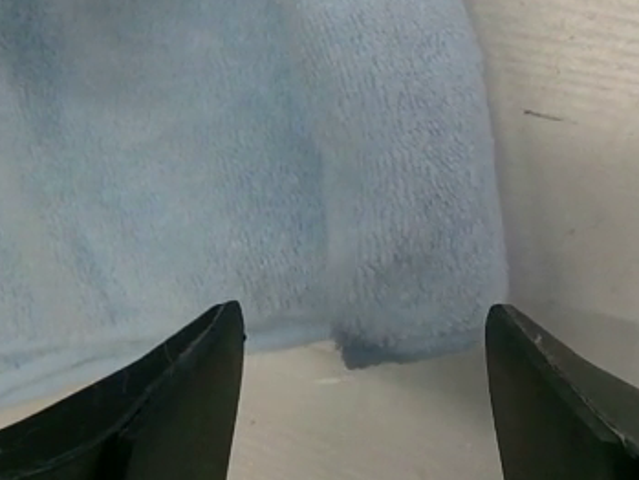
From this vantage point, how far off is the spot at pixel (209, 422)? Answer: 11.8 cm
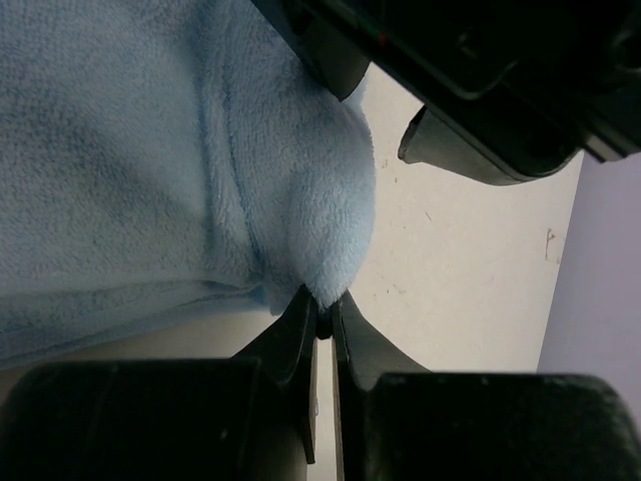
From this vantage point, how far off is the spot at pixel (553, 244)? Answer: 55.2 cm
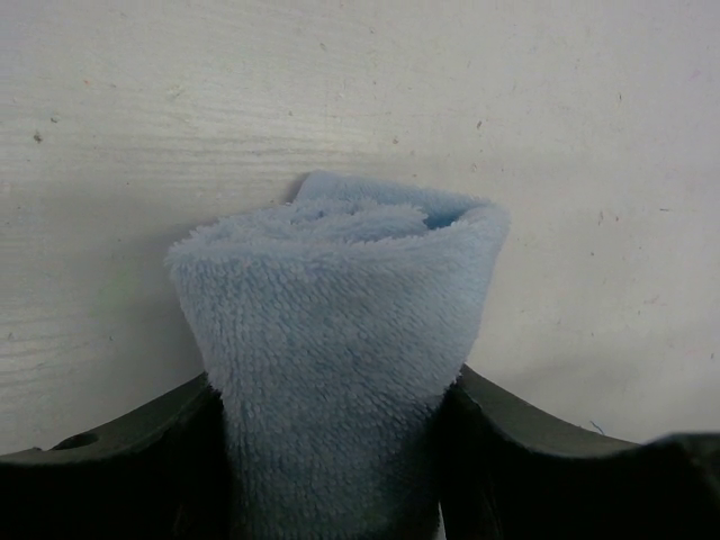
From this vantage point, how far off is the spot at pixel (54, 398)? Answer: 13.4 cm
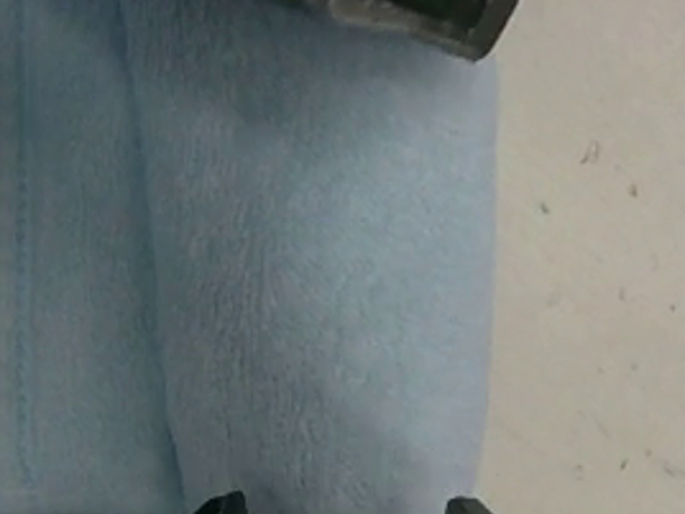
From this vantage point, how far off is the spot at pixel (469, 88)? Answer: 18.5 cm
